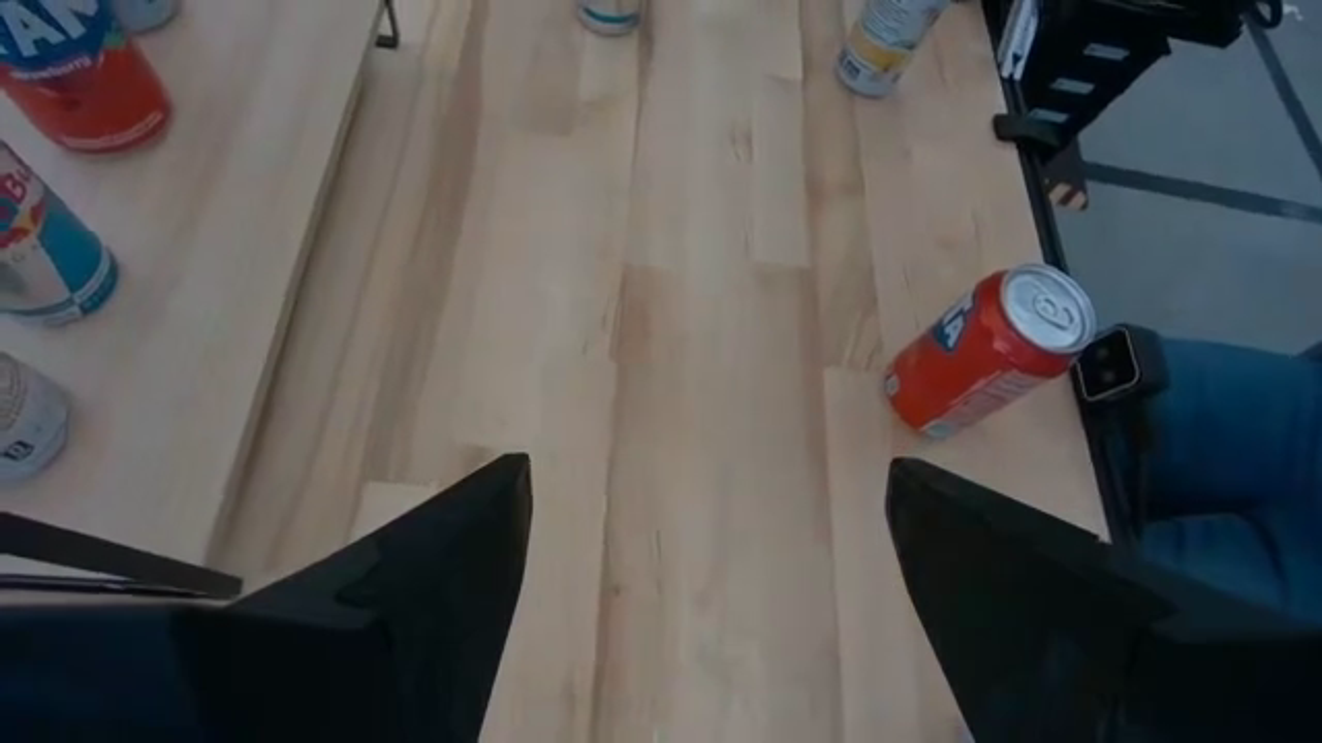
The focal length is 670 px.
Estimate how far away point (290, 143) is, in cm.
39.5
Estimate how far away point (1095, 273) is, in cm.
171.3
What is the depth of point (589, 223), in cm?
46.8
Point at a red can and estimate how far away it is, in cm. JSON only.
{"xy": [1002, 343], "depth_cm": 35.0}
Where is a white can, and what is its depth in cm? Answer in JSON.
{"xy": [34, 403], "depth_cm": 28.6}
